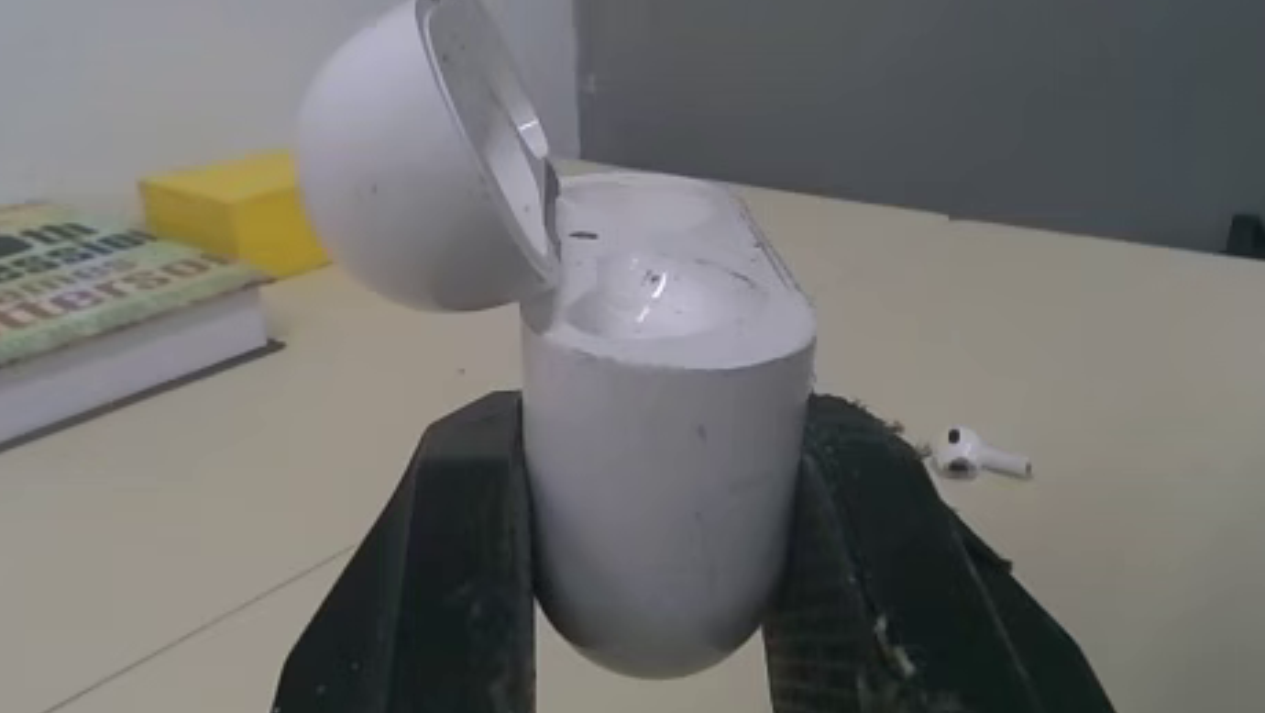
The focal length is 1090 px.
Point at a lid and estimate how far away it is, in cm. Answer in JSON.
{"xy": [413, 161], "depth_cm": 6.5}
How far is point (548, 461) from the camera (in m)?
0.075
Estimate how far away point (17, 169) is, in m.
0.619
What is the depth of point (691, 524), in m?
0.072
